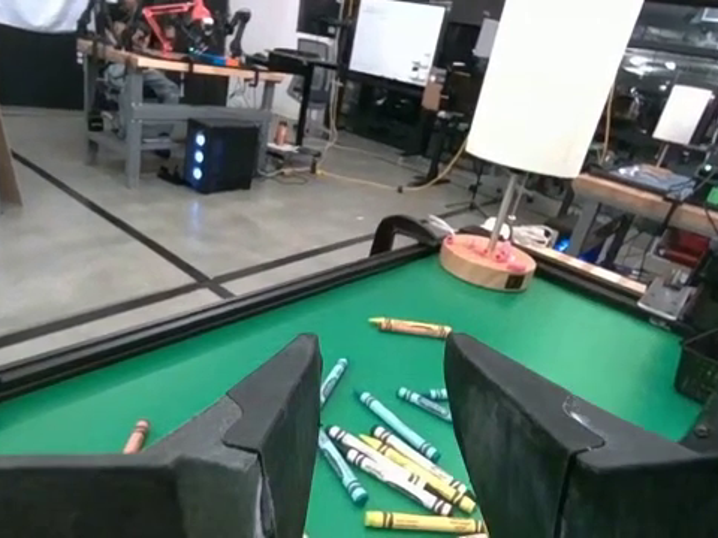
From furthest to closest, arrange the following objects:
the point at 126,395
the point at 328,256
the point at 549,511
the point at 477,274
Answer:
the point at 328,256, the point at 477,274, the point at 126,395, the point at 549,511

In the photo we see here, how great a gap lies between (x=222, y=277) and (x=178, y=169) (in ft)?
3.732

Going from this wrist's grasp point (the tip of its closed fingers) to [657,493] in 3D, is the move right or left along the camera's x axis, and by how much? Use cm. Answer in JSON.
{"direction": "right", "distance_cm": 2.2}

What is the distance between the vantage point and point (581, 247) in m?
2.015

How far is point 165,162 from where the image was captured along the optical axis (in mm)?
2825

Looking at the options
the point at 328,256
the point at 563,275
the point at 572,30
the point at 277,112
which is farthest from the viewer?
the point at 277,112

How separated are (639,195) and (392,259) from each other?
1.491 m

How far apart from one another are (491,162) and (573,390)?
0.294m

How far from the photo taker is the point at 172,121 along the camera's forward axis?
100.03 inches

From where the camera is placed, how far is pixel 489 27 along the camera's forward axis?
3.415 metres

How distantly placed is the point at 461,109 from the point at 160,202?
217.0 cm

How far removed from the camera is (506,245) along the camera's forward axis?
2.457ft

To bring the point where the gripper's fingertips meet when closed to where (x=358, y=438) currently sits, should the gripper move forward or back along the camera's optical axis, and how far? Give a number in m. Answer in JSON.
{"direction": "forward", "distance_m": 0.247}

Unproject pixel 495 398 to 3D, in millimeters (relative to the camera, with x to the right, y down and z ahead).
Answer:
(22, 21, 80)

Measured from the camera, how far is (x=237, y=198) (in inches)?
110.80

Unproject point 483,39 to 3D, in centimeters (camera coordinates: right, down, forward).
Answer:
(87.2, -161.2, 343.8)

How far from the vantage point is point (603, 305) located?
71.7 centimetres

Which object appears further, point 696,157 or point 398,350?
point 696,157

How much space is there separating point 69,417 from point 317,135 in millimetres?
3729

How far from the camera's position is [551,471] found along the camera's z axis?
0.064 meters

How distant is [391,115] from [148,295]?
2.973 metres

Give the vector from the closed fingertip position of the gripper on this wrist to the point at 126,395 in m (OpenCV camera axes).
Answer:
(-0.175, 0.072, 0.234)

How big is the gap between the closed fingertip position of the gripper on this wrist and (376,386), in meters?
0.325

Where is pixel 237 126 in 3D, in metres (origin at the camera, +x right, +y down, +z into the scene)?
(-0.670, -0.782, 2.628)

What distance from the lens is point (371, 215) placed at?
3.020m

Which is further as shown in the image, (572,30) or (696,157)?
(696,157)
